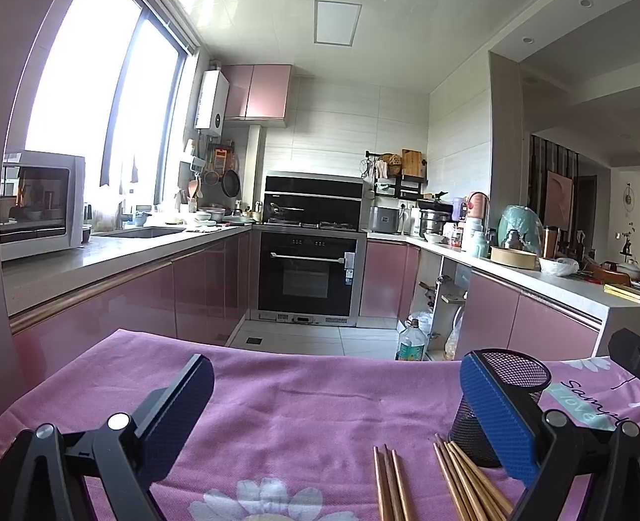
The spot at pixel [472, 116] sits 1.82 m from the camera.
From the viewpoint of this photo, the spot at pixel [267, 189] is 2.69 m away.
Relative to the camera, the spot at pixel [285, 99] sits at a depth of 2.42 m.
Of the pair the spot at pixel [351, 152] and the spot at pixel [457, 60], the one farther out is the spot at pixel [351, 152].
